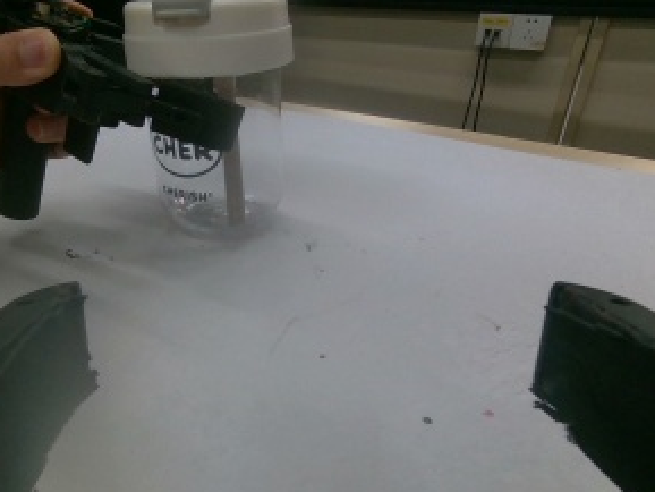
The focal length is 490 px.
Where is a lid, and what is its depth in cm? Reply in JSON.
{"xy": [191, 37], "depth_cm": 21.5}
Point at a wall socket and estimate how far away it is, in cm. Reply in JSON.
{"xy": [522, 30], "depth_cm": 125.1}
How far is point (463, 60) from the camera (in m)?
1.364
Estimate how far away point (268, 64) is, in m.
0.236
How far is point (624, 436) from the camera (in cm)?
7.0
